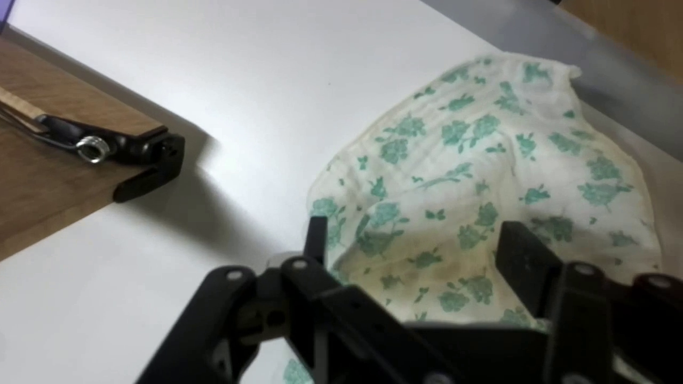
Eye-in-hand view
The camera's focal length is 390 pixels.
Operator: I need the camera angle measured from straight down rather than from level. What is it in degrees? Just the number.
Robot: 9
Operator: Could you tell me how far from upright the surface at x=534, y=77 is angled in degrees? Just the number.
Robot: 34
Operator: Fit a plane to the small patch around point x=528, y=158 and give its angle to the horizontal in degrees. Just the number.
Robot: 1
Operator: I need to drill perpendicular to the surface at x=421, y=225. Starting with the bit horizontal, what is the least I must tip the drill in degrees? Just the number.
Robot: 67
